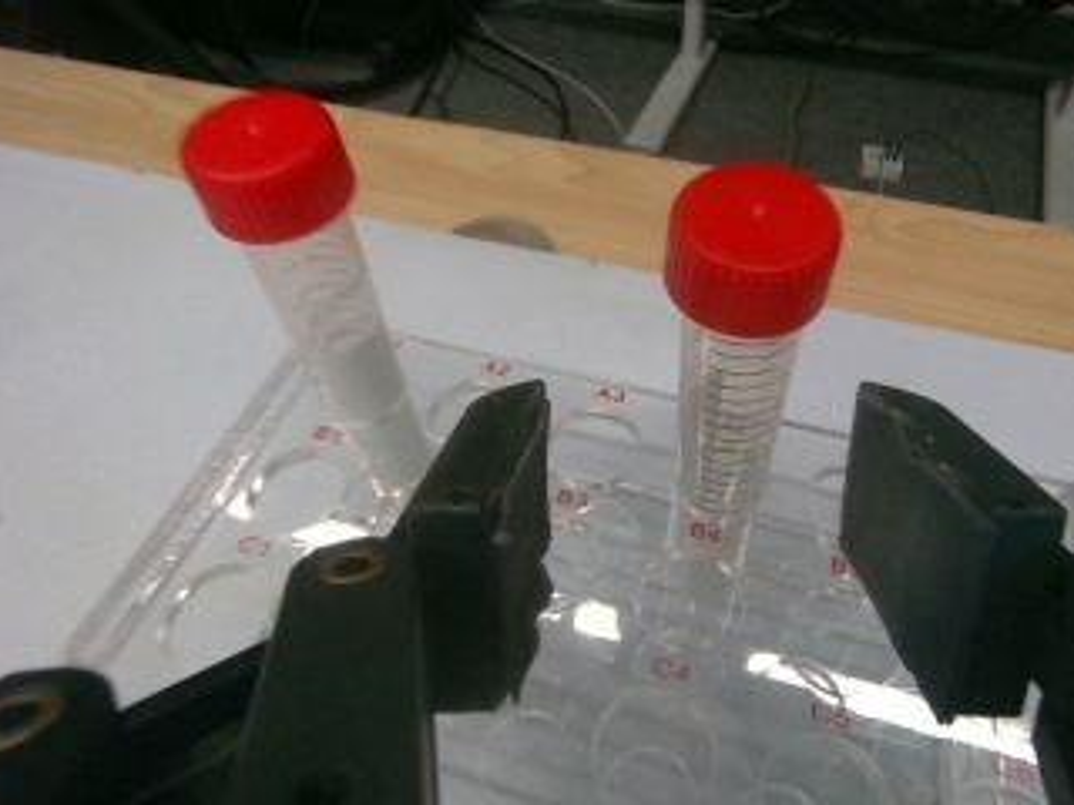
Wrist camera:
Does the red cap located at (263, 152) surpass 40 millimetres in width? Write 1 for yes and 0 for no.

0

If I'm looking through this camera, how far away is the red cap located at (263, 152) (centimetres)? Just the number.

9

